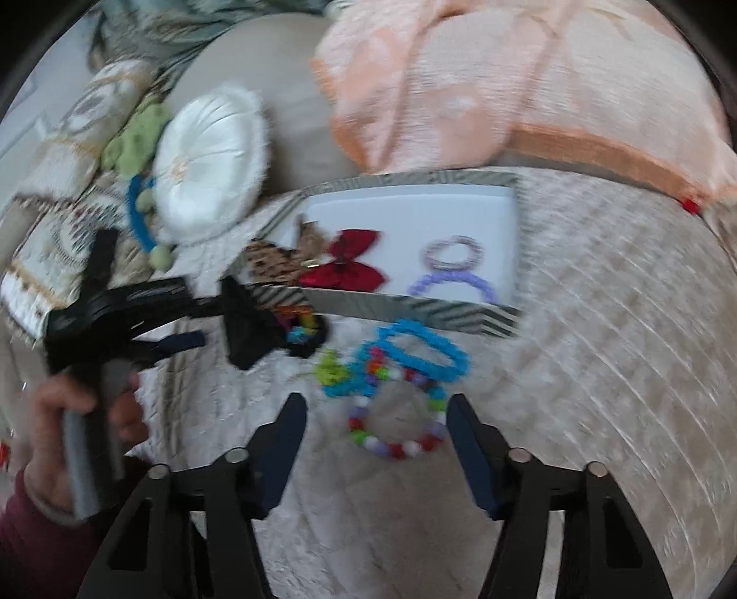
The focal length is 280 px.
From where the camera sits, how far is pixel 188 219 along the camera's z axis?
493mm

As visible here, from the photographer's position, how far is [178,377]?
276mm

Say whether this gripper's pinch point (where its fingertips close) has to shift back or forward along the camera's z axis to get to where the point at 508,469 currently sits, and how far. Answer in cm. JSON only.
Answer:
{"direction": "back", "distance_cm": 6.0}

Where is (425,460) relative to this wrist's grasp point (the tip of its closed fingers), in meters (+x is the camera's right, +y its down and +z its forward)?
(0.032, 0.044, 0.028)

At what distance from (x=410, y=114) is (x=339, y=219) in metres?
0.23

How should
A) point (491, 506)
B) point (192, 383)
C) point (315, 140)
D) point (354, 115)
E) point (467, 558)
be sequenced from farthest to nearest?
point (315, 140) → point (354, 115) → point (192, 383) → point (467, 558) → point (491, 506)

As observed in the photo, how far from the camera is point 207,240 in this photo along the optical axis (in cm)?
53.7

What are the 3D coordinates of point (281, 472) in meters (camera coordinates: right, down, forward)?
(-0.029, 0.047, 0.081)

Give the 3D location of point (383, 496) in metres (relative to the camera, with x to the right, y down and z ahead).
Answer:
(0.008, 0.101, 0.150)

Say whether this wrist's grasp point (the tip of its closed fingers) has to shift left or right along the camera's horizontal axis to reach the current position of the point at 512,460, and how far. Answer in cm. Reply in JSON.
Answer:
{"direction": "right", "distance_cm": 4.1}

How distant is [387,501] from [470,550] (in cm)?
5.9

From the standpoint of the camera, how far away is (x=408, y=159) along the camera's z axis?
16.76 inches

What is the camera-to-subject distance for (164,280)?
0.16 metres

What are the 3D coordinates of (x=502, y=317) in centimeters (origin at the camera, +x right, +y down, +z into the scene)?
(9.0, -0.7, 18.0)

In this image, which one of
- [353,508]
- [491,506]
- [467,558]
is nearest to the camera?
[491,506]

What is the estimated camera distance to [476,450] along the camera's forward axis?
0.263 ft

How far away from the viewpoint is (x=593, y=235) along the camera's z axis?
0.23 metres

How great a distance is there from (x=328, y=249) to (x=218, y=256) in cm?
26.3

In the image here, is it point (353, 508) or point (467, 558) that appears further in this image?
point (353, 508)

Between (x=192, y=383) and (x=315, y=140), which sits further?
(x=315, y=140)

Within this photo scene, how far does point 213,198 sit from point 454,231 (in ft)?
1.54

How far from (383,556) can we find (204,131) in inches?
27.47

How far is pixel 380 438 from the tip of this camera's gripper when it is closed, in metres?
0.06

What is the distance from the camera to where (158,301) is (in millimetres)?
158

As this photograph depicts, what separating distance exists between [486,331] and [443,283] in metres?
0.07

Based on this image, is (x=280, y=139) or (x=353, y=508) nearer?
(x=353, y=508)

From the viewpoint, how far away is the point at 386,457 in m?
0.17
